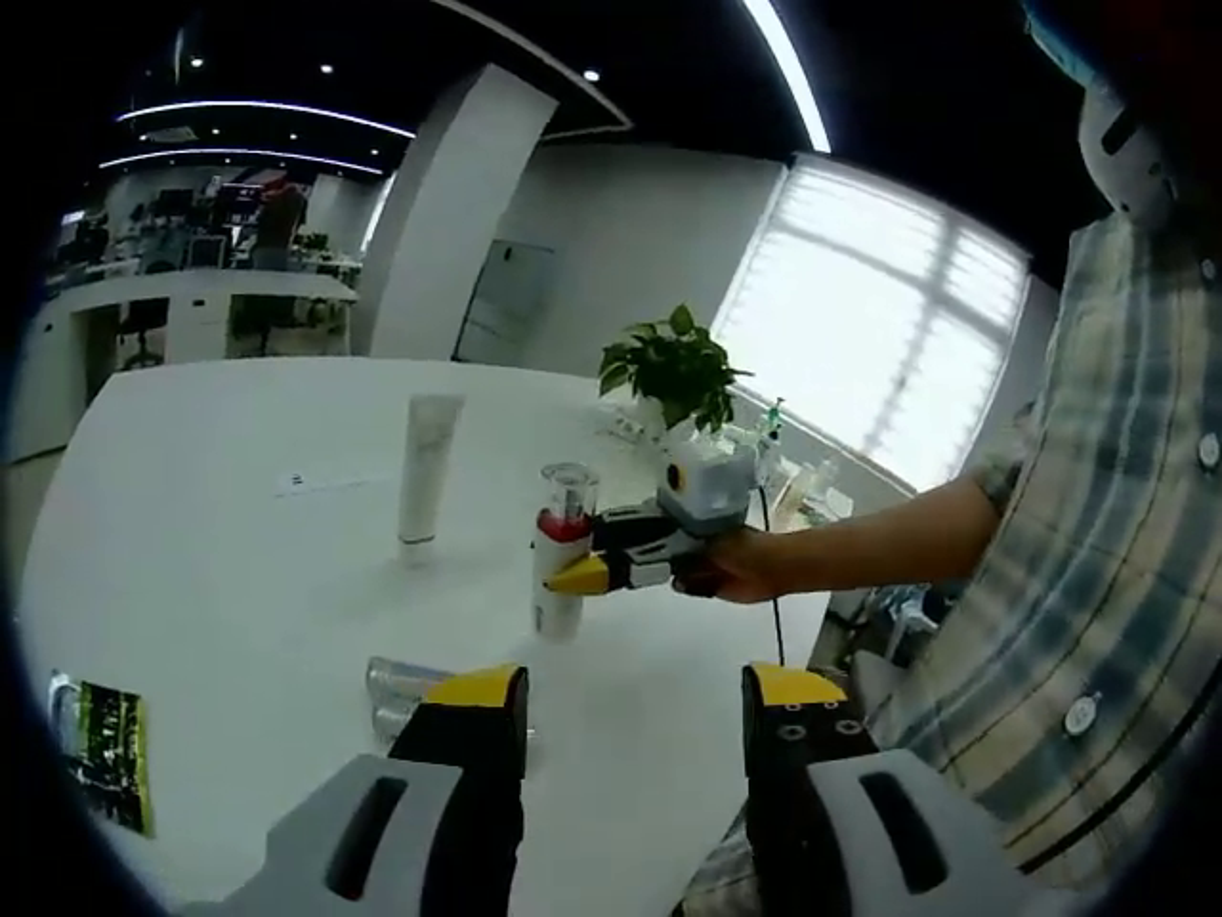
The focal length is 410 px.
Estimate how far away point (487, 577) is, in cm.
41.6
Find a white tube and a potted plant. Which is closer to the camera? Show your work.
White tube: pixel (430, 472), depth ≈ 34.0 cm
Potted plant: pixel (678, 362), depth ≈ 93.2 cm
Comparison: 34.0 < 93.2
Closer: white tube
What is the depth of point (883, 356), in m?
1.891
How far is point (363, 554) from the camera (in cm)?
35.7
